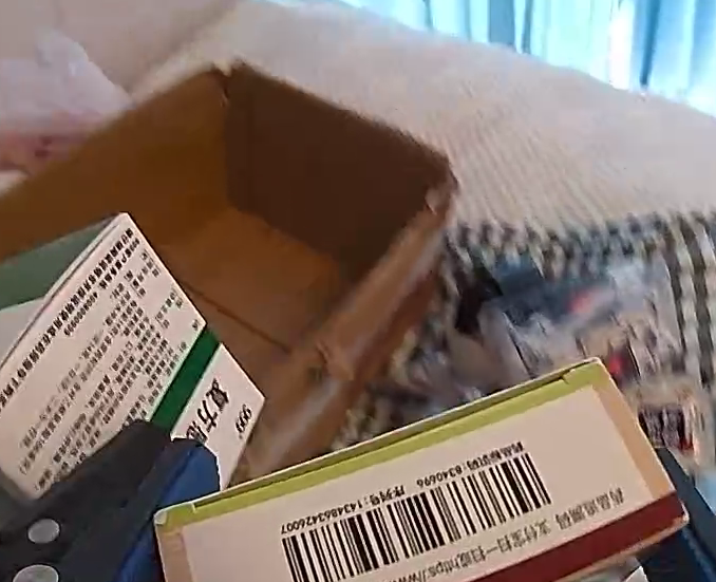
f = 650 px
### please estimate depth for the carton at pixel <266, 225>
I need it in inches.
22.1

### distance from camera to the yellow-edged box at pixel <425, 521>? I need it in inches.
3.2

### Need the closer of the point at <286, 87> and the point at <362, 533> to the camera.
point at <362, 533>

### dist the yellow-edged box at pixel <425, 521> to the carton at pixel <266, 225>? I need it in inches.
19.5

